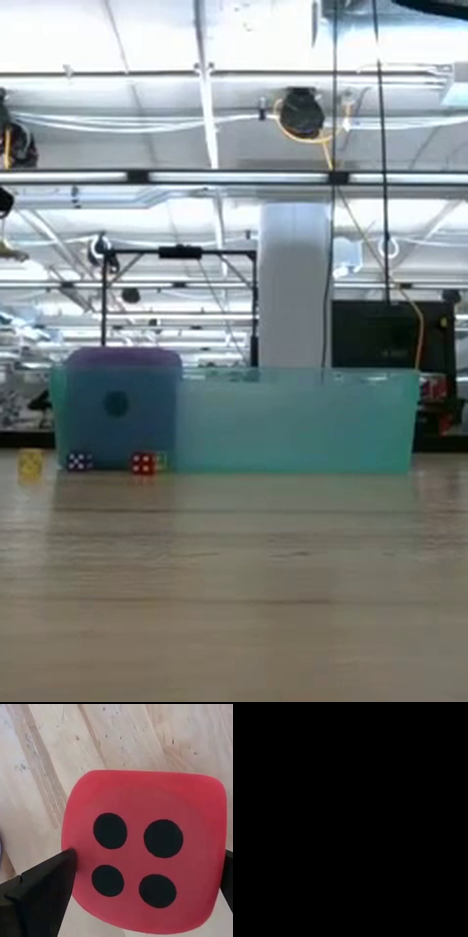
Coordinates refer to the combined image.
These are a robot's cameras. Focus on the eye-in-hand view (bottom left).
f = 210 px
Operator: In gripper terms, how much left/right and up/down until the tool tip points at the red die at 144,850 in inches?
Robot: left 0.1 inches; up 0.5 inches
